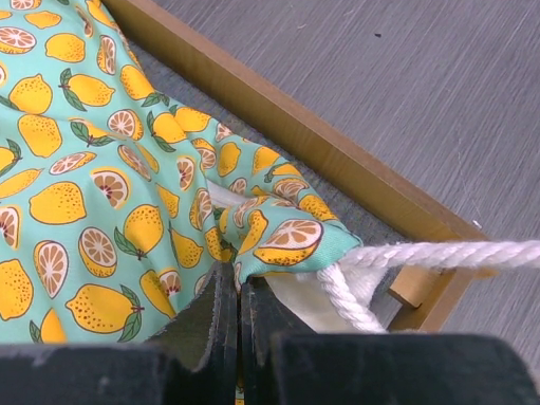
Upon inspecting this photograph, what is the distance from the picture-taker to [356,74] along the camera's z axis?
15.02 inches

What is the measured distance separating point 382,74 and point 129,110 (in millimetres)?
245

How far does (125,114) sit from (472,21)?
13.72 inches

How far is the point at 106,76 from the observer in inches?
9.10

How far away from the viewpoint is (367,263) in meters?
0.111

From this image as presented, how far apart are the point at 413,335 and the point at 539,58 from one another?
0.460 metres

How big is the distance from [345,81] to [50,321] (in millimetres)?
312

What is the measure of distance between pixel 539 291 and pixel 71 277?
344 mm

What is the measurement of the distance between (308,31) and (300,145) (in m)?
0.186

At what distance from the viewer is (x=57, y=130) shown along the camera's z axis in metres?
0.188

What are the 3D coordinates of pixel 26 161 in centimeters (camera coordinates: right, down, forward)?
(-11.2, -1.9, 18.5)

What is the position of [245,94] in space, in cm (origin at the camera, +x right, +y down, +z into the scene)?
(-1.5, -6.4, 25.1)

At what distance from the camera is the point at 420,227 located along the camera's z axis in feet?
0.788

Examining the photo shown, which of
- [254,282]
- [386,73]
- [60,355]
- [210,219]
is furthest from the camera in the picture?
[386,73]

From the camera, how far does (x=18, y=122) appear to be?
0.614 feet

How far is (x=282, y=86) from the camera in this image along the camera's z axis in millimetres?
373

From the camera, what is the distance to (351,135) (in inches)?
14.28

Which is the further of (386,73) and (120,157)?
(386,73)

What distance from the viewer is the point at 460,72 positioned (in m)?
0.391

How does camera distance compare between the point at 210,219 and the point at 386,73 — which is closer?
the point at 210,219

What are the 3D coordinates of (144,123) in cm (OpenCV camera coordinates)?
(-6.9, -4.3, 22.4)

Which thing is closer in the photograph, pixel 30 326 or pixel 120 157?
pixel 30 326

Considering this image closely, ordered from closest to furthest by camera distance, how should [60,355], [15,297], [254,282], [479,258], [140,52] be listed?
1. [60,355]
2. [479,258]
3. [254,282]
4. [15,297]
5. [140,52]
